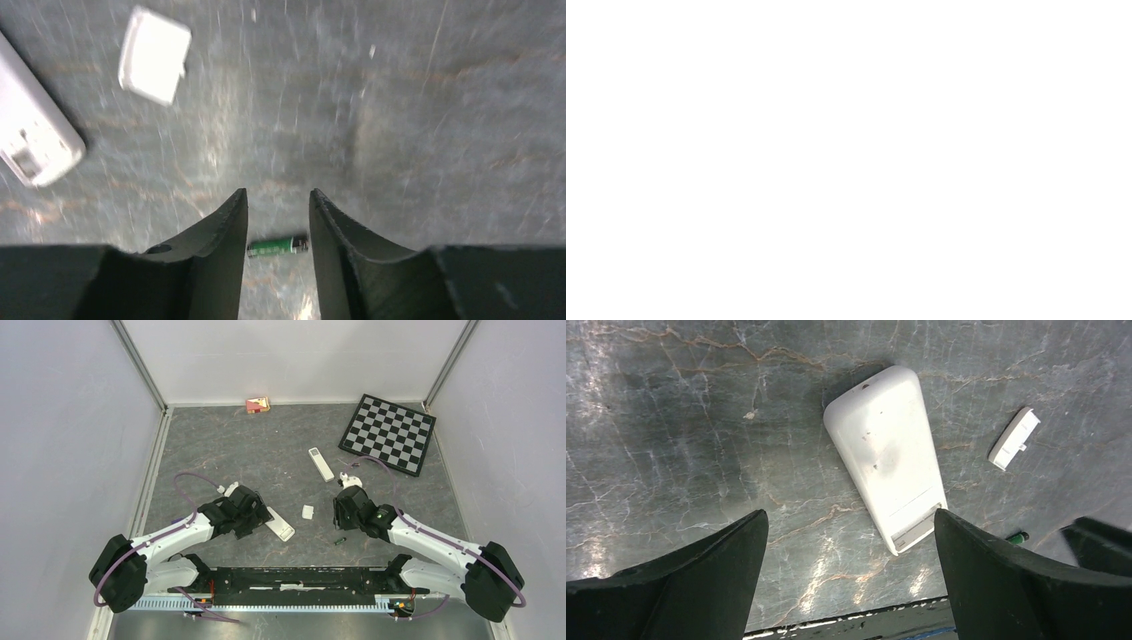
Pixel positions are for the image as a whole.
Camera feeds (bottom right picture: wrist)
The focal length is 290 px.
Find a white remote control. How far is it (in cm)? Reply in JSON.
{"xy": [889, 466], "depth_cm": 16.6}
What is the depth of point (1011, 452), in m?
0.24
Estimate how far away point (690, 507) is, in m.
0.14
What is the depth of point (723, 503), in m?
0.15
